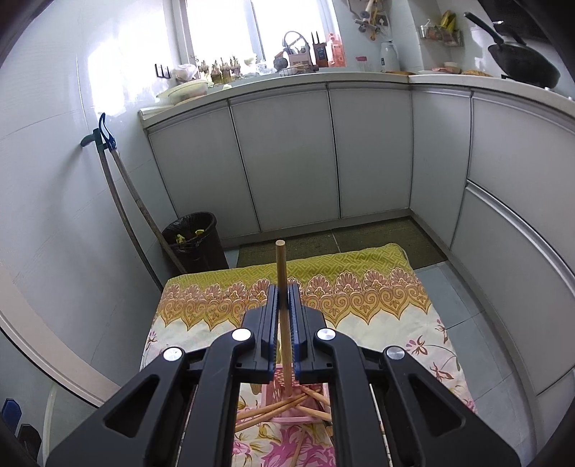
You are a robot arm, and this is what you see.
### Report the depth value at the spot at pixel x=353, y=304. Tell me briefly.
I'd say 40.6 cm.

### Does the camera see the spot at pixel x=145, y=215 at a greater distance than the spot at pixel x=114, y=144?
yep

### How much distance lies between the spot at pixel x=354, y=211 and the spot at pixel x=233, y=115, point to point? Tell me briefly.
Just about 72.5 cm.

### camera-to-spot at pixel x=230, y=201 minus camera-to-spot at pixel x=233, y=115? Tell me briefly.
The gap is 21.8 cm.

